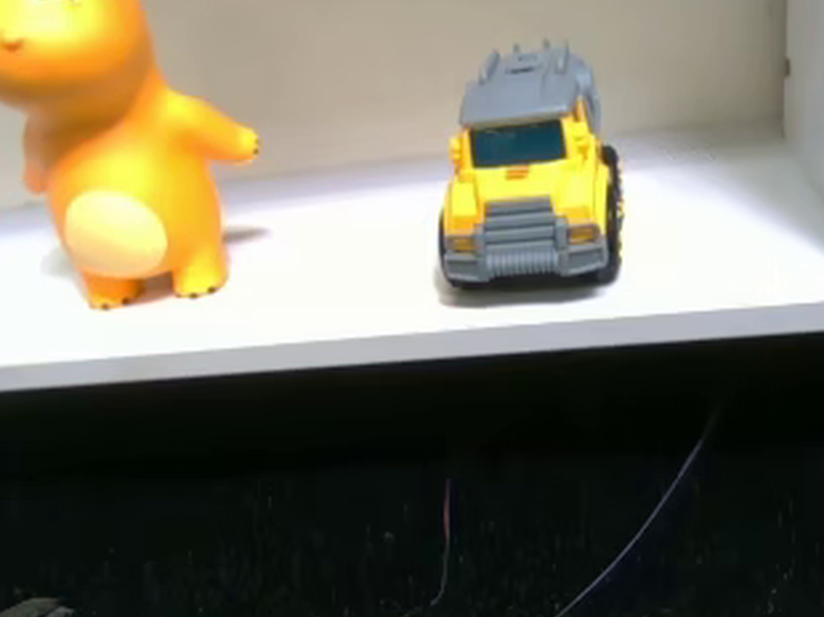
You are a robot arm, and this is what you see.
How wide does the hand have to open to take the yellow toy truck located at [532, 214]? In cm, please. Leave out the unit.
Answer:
5.8
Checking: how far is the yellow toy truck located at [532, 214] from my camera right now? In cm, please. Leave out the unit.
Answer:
28.4
